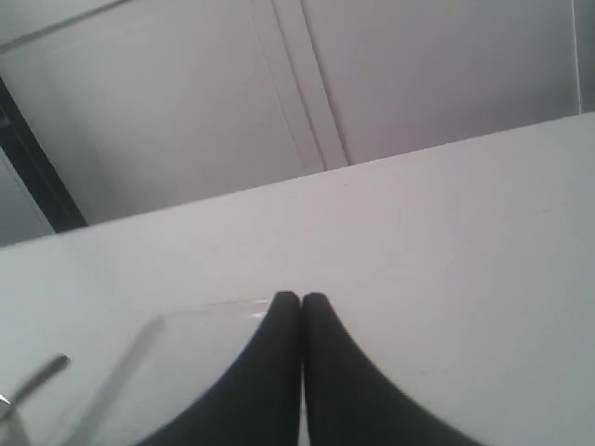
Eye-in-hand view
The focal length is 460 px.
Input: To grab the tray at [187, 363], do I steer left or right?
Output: Left
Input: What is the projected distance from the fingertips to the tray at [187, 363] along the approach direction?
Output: 262 mm
